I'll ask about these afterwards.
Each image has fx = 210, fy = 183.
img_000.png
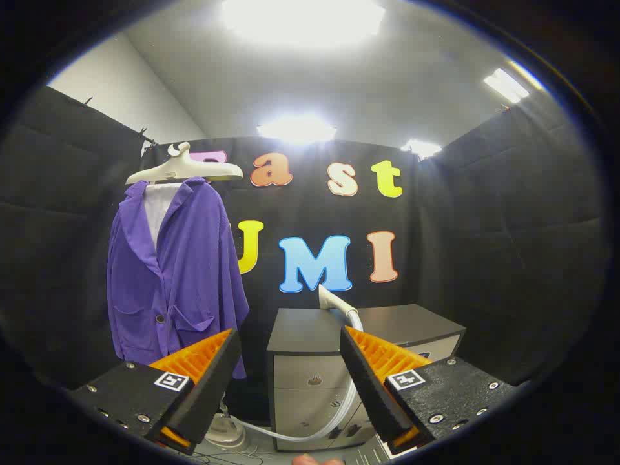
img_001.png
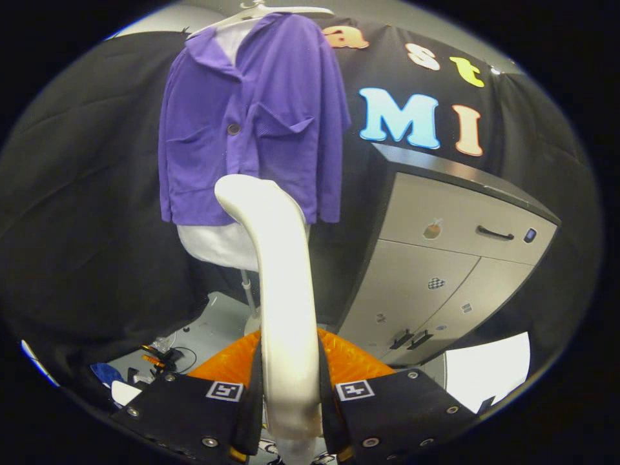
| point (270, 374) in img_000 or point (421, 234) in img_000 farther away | point (421, 234) in img_000 |
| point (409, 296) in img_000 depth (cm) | 105.6 |
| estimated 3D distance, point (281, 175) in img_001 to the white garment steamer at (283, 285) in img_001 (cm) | 28.2 |
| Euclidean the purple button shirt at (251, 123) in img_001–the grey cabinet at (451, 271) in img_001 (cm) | 52.7 |
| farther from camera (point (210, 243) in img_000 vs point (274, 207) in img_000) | point (274, 207) in img_000 |
